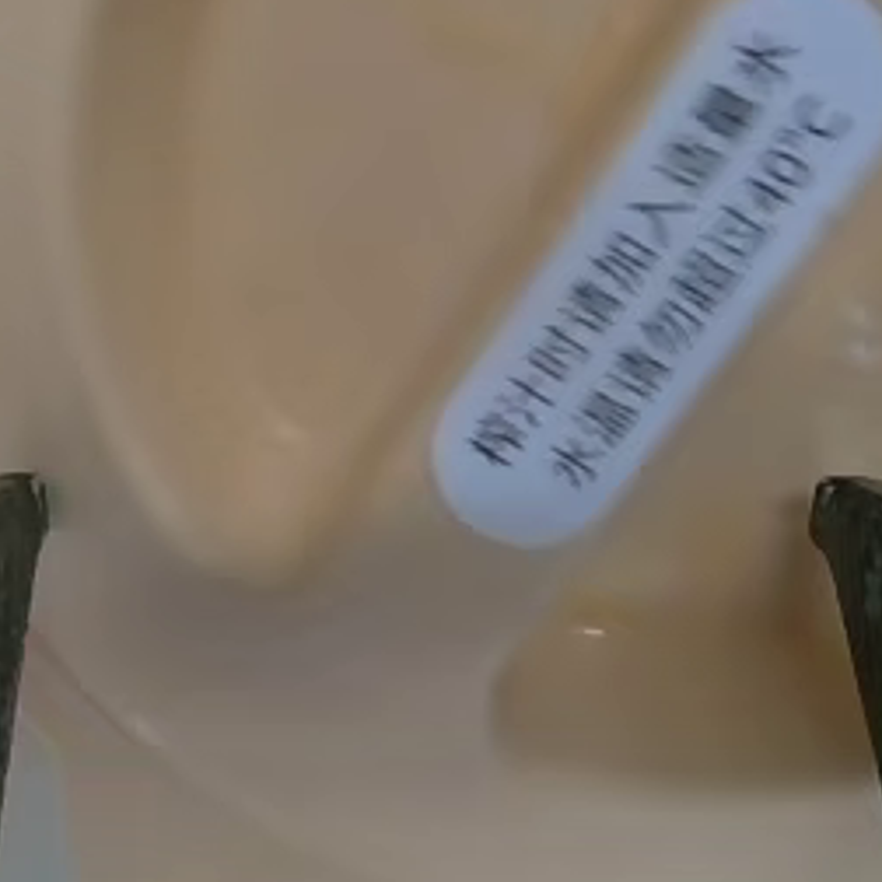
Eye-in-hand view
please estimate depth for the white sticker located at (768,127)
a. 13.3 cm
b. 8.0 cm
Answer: b
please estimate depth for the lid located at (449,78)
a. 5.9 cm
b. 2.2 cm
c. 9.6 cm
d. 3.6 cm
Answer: c
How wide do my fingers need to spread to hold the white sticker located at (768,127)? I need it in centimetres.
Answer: 1.3 cm
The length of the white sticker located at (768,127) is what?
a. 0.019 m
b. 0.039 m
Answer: b
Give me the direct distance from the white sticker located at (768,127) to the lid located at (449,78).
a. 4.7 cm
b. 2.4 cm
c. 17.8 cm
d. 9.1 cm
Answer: b
